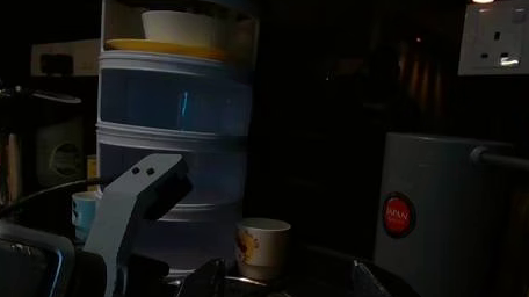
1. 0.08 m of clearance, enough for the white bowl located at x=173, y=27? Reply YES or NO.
YES
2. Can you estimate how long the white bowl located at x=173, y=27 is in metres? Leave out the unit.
0.104
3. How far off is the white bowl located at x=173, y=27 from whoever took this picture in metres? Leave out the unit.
0.611
